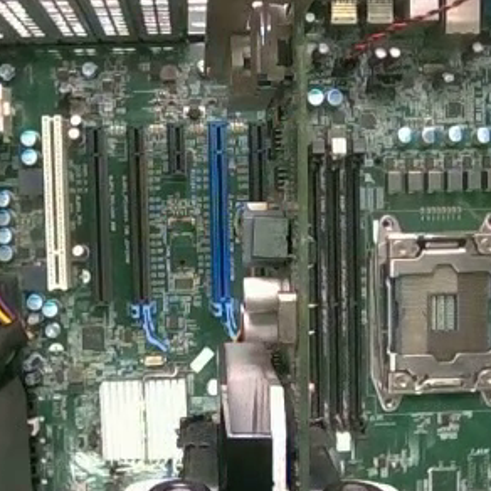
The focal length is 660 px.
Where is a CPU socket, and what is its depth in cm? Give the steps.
Pixel: (443, 322)
Edge pixels: (439, 234), (444, 392)
Size in pixels = √((444 − 439)² + (392 − 234)²) = 158 px
Actual size ≈ 8.3 cm
Depth = focal length × actual size ÷ size in pixels = 660 × 8.3 ÷ 158 = 34.7 cm
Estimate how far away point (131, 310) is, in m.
0.34
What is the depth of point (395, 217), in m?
0.34
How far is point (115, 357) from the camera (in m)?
0.34
